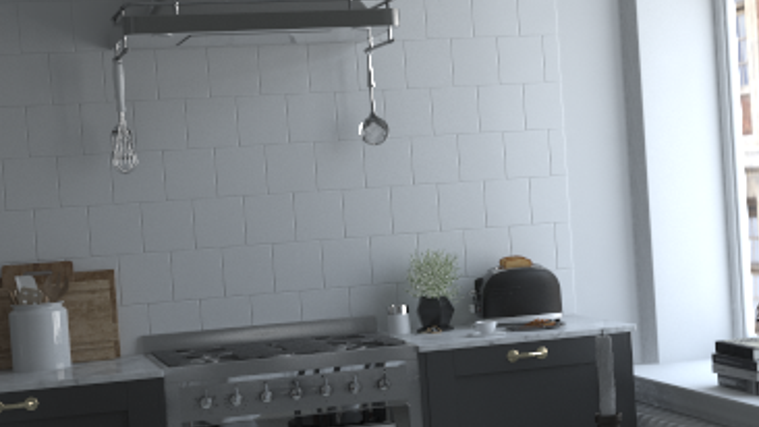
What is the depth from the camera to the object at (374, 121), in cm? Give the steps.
Opposite edges: (371, 41), (371, 146)
Physical size parallel to the image plane ≈ 35.4 cm
Size in pixels = 146 - 41 = 105 px
Focal length ≈ 1840 px
Depth = focal length * physical size / size in pixels = 1840 * 35.4 / 105 = 620.3 cm
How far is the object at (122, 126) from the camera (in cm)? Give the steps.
Opposite edges: (122, 58), (121, 172)
Physical size parallel to the image plane ≈ 36.8 cm
Size in pixels = sqrt((122 - 121)^2 + (172 - 58)^2) = 114 px
Depth = focal length * physical size / size in pixels = 1840 * 36.8 / 114 = 594.0 cm
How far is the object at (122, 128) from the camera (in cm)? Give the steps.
Opposite edges: (122, 61), (121, 173)
Physical size parallel to the image plane ≈ 36.0 cm
Size in pixels = sqrt((122 - 121)^2 + (173 - 61)^2) = 112 px
Depth = focal length * physical size / size in pixels = 1840 * 36.0 / 112 = 591.4 cm
